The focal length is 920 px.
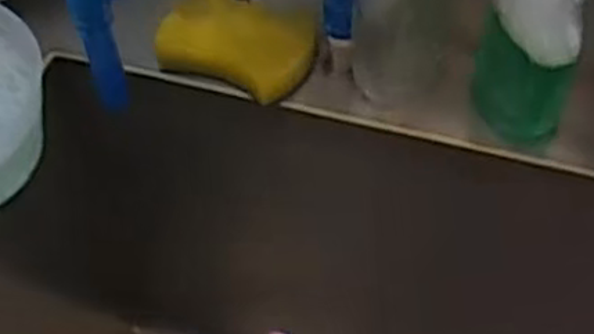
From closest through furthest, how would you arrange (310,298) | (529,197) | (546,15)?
(546,15), (529,197), (310,298)

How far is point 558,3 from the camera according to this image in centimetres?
52.5

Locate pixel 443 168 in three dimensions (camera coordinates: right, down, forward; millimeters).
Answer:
(140, 2, 875)

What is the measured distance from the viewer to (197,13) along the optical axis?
0.647 metres

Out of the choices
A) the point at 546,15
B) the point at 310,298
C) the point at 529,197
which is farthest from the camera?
the point at 310,298

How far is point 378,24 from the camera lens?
1.911 ft

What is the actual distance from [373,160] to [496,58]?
287 mm

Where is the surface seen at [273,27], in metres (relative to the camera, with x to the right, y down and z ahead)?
(-0.016, -0.096, 0.641)

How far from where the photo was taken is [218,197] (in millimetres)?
869

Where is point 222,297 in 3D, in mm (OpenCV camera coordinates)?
(-78, 137, 957)

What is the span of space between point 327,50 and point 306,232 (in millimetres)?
298

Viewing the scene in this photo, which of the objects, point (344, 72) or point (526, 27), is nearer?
point (526, 27)

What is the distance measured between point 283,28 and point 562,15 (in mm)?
197

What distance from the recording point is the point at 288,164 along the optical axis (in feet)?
2.792

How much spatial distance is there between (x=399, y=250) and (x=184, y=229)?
21.5cm

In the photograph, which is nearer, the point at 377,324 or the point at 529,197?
the point at 529,197

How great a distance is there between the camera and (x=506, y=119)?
0.608 meters

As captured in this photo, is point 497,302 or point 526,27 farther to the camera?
point 497,302

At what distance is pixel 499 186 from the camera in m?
0.877

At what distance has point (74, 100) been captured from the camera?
2.447ft

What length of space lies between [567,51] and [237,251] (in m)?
0.464

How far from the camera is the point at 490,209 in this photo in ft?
2.924

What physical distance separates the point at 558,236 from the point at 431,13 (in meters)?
0.364
